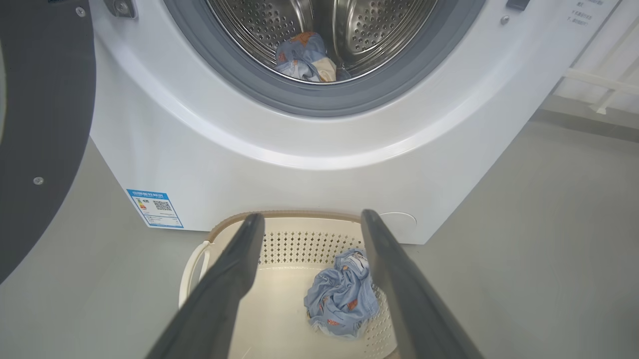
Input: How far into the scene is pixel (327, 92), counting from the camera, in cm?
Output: About 31.3 centimetres.
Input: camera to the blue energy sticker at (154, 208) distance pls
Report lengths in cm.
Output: About 43.0 centimetres.
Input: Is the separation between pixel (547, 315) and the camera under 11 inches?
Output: No.
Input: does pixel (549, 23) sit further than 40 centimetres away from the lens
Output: No.
